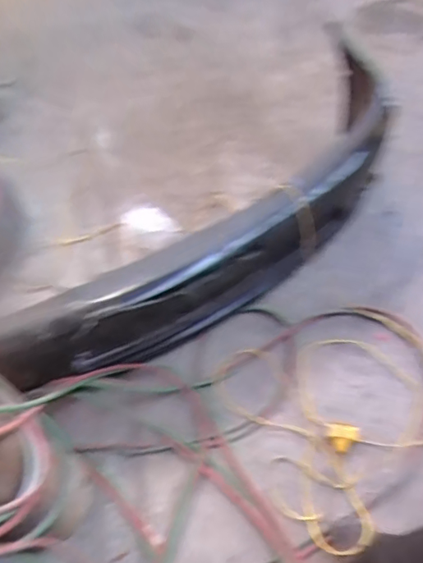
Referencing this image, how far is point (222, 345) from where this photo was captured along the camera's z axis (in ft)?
4.669

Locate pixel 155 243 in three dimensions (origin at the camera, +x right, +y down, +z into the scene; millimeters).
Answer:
(-188, -127, 1631)

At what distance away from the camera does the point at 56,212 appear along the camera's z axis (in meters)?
1.804

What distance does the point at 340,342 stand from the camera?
139.7cm

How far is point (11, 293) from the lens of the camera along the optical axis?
5.175 feet

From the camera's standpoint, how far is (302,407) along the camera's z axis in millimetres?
1306

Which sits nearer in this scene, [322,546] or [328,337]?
[322,546]

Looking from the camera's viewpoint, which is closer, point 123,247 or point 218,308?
point 218,308

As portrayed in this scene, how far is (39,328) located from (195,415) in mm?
482

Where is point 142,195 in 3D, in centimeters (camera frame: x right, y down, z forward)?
(-25.7, -31.8, 181.6)

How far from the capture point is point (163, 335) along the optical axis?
4.465 feet

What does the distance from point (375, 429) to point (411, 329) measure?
32.6 cm

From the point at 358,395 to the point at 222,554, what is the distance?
0.540m

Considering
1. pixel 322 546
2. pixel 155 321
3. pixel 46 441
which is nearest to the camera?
pixel 46 441

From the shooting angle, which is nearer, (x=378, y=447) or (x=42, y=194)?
(x=378, y=447)

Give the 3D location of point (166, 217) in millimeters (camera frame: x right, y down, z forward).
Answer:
(-152, -213, 1636)

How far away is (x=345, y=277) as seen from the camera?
1.545 m

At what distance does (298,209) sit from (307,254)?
223mm

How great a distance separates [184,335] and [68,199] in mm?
792

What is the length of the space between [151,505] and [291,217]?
0.847 metres

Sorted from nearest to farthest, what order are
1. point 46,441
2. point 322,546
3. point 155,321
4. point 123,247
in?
point 46,441 < point 322,546 < point 155,321 < point 123,247

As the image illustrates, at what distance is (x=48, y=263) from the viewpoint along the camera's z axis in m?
1.668

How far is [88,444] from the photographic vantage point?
1.263m
